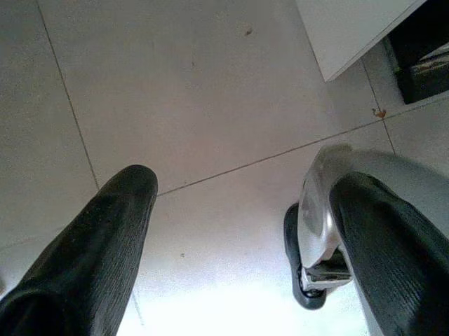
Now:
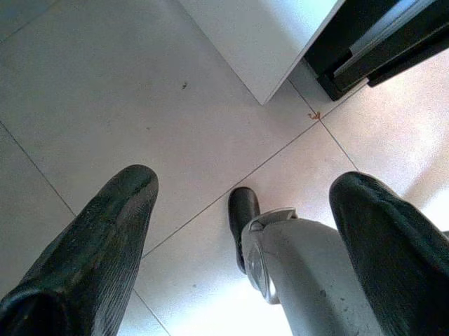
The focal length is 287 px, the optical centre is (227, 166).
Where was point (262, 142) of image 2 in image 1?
[312, 122]
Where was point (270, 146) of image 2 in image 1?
[319, 129]
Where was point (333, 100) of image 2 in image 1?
[406, 103]
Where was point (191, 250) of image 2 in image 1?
[193, 214]
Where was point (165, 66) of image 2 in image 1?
[235, 4]
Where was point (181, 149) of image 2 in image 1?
[221, 99]
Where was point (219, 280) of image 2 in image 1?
[213, 258]
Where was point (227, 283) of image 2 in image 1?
[221, 265]
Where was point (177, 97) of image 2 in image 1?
[236, 42]
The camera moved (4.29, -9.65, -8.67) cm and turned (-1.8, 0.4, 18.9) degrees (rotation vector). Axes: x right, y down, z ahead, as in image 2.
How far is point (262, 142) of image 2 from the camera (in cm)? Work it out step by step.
Match in image 1: (312, 122)
Lens distortion: small
With the camera's turn undone = (312, 122) rotated by (1.8, -0.4, -18.9) degrees = (290, 88)
Shift in y = 88 - 142 = -54 px
Pixels from centre = 88 - 166 = -78 px
Depth = (focal length * move down - pixels from centre * move ahead) / shift = (287 * (-9.65) - (-78) * (-8.67)) / (-54) = (-2769.55 - 676.26) / (-54) = -3445.81 / (-54) = 63.8 cm
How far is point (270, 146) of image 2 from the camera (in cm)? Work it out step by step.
Match in image 1: (319, 129)
Lens distortion: small
With the camera's turn undone = (319, 129) rotated by (1.8, -0.4, -18.9) degrees = (299, 92)
Shift in y = 92 - 146 = -54 px
Pixels from centre = 92 - 166 = -74 px
Depth = (focal length * move down - pixels from centre * move ahead) / shift = (287 * (-9.65) - (-74) * (-8.67)) / (-54) = (-2769.55 - 641.58) / (-54) = -3411.13 / (-54) = 63.2 cm
